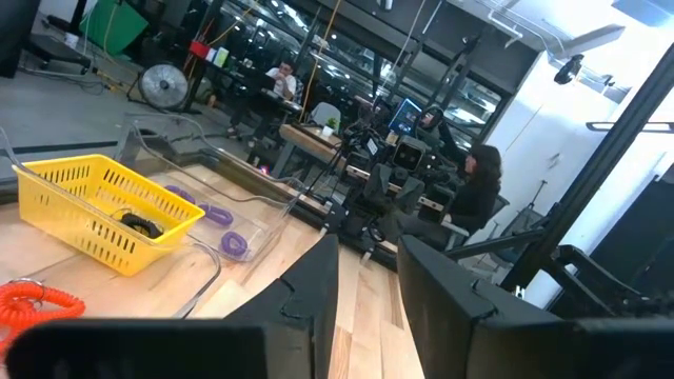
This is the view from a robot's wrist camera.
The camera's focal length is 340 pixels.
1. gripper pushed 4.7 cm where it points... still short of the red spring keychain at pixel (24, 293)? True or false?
True
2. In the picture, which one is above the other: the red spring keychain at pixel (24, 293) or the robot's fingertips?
The robot's fingertips
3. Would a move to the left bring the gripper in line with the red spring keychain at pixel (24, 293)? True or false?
True
